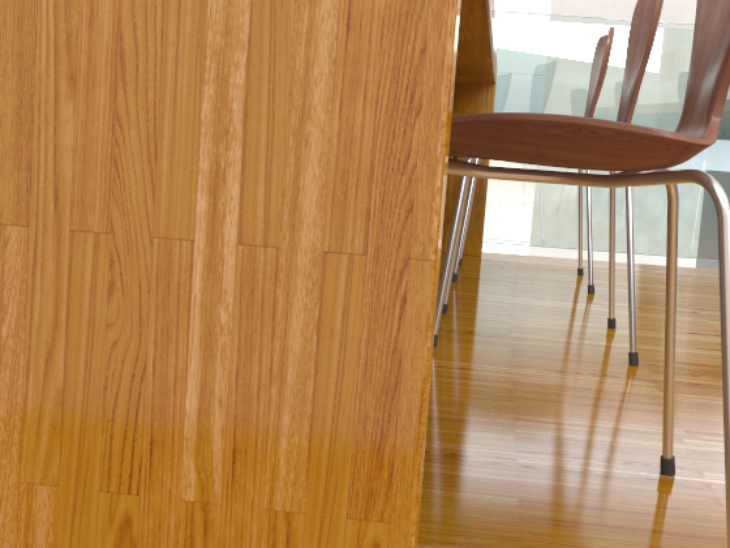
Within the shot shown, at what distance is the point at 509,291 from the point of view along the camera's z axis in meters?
2.94

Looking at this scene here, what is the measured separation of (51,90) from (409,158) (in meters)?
0.21

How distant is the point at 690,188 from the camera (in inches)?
151

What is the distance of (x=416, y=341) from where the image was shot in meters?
0.64

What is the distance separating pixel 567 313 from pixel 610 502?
4.59 feet

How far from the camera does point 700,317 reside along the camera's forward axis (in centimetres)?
272

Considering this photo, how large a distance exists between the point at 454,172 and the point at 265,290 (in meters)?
0.48

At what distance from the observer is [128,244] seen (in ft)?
2.14

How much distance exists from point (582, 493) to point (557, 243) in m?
2.66

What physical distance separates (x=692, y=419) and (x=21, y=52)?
1.27 meters

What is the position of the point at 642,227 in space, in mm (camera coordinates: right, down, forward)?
(926, -155, 3867)

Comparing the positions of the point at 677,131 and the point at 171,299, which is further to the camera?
the point at 677,131

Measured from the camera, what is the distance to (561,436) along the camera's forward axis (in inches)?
59.9

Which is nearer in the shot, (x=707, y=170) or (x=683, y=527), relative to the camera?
(x=683, y=527)

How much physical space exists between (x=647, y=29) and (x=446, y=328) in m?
0.69

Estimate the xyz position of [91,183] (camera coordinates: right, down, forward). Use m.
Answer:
(-0.15, -0.05, 0.65)

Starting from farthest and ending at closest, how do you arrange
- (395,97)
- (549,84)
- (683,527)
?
(549,84) > (683,527) > (395,97)

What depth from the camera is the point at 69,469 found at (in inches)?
26.5

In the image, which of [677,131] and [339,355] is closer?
[339,355]

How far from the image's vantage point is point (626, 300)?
9.60 feet

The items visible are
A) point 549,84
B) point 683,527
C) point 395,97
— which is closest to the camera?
point 395,97

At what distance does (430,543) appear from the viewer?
42.8 inches

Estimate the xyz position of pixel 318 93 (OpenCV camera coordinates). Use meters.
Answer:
(-0.03, -0.10, 0.63)
